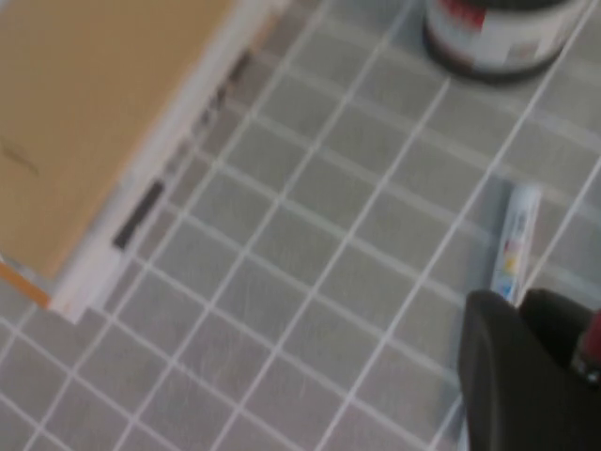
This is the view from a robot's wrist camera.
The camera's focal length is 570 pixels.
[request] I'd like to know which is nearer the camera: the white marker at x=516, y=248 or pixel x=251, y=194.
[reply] The white marker at x=516, y=248 sits closer.
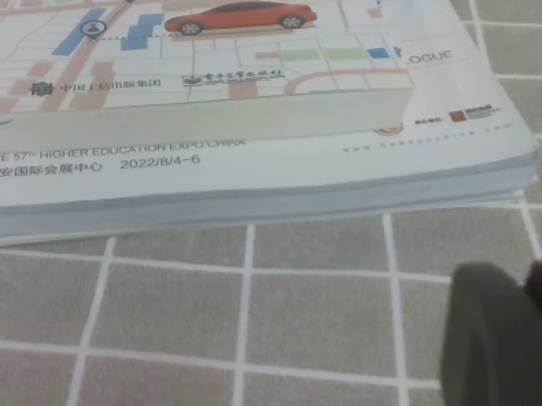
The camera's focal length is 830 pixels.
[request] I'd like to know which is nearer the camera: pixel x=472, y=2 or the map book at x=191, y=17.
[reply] The map book at x=191, y=17 sits closer.
